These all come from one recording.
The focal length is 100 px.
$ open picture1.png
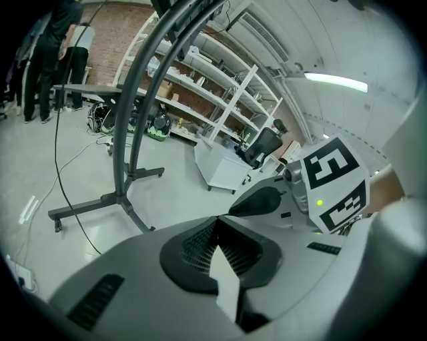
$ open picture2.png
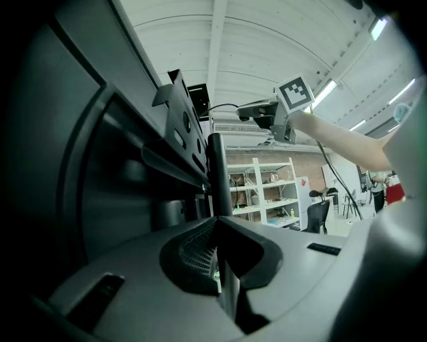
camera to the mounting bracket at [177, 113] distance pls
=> 0.3 feet
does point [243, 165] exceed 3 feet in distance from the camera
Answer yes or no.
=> Yes
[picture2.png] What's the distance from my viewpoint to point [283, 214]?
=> 7.3 feet
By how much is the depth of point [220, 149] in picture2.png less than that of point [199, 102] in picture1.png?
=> 5.9 feet
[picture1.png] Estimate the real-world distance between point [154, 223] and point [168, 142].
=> 4.4 feet
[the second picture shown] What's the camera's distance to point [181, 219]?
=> 0.6 feet
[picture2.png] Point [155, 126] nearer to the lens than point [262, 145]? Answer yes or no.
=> Yes
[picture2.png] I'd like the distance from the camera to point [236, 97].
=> 5.2 feet
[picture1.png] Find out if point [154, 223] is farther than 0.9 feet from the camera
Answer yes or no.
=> Yes
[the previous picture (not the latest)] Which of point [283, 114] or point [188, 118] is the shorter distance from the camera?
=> Point [188, 118]
